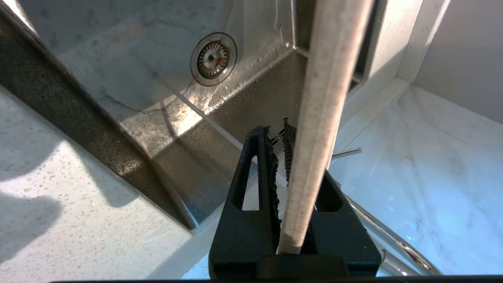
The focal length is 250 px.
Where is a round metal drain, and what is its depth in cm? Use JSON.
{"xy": [215, 51], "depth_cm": 52.2}
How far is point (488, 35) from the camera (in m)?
0.499
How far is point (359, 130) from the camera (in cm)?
62.3
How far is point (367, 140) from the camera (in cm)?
61.1
